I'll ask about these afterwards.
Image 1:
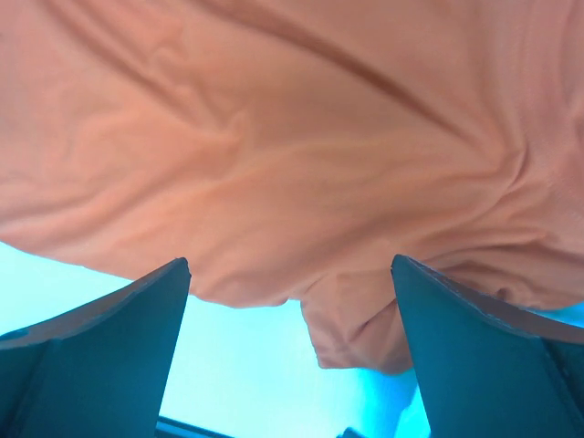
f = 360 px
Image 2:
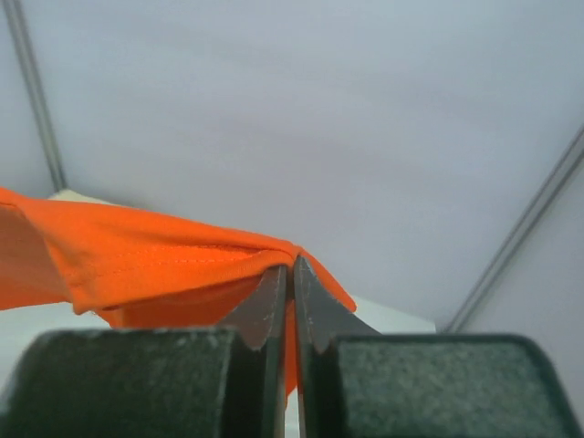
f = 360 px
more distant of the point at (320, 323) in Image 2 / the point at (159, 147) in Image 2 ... the point at (159, 147) in Image 2
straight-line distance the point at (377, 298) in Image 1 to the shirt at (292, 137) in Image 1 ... 5.8 inches
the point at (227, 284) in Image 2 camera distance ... 5.3 inches
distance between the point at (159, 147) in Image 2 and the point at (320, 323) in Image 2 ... 36.2 inches
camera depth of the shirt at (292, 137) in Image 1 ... 10.7 inches
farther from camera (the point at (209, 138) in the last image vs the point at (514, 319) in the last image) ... the point at (209, 138) in the last image
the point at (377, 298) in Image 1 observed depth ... 11.6 inches
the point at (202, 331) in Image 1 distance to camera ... 13.9 inches
